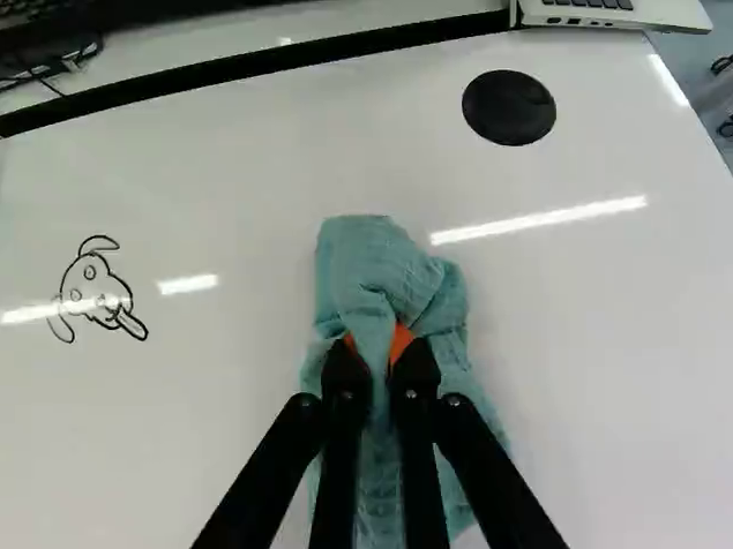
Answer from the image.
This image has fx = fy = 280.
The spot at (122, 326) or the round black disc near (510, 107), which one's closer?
The spot at (122, 326) is in front.
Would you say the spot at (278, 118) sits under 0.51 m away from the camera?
yes
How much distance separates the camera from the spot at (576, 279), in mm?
I'd estimate 220 mm.
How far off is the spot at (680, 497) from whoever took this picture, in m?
Depth: 0.172 m.
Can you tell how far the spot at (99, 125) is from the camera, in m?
Maybe 0.281 m.
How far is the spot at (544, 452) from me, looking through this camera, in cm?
Roughly 18.6 cm from the viewpoint.
